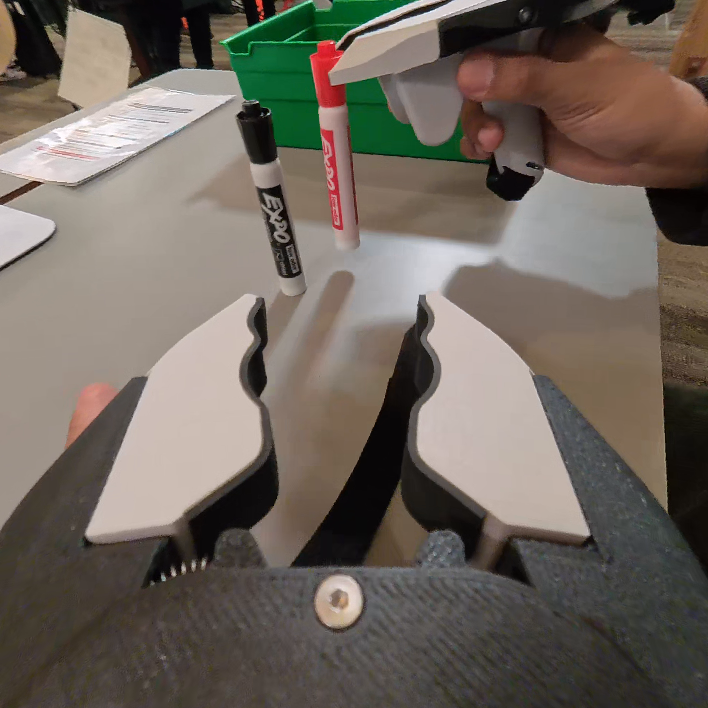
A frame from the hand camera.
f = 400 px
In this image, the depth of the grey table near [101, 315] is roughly 0.277 m.
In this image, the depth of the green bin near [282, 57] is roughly 0.357 m.
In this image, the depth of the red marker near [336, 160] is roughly 0.229 m.
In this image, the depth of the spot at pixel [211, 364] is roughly 0.095 m.
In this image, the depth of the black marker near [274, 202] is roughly 0.224 m.
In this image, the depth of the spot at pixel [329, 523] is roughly 0.177 m.
